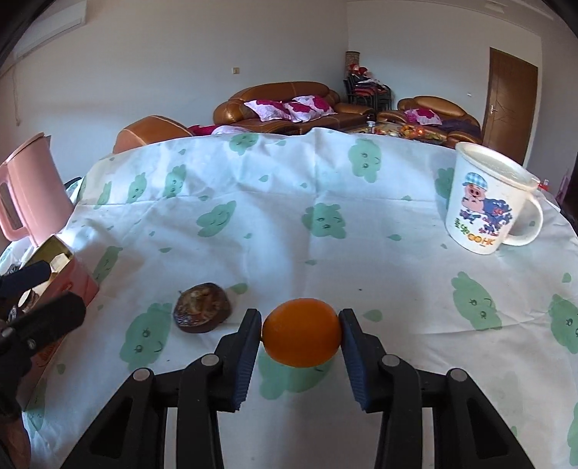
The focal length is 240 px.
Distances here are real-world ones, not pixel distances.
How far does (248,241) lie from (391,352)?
0.160 metres

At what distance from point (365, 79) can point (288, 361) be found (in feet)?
14.405

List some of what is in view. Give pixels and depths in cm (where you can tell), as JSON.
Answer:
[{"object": "dark wrinkly fruit", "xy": [202, 307], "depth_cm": 14.4}, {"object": "orange", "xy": [302, 333], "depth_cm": 9.8}, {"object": "cartoon mug", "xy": [487, 205], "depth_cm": 15.8}, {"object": "pink kettle", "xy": [23, 190]}, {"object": "tablecloth", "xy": [334, 259], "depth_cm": 19.7}]

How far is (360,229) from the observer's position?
0.229 m

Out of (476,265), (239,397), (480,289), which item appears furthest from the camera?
(476,265)

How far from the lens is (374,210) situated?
25.6cm

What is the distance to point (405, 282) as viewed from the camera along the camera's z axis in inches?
6.75

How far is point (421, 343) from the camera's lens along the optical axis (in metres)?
0.128

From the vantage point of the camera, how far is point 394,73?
123.00 inches

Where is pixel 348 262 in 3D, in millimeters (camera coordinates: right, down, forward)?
(50, 23, 194)

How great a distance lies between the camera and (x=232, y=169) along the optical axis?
1.064 feet

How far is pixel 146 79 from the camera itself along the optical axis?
5.453ft

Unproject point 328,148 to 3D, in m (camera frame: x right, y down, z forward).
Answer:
(0.052, -0.116, 0.298)

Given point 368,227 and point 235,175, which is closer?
point 368,227

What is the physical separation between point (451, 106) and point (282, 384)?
159.67 inches

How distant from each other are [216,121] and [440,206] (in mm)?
2663

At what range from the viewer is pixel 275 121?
2.129 meters
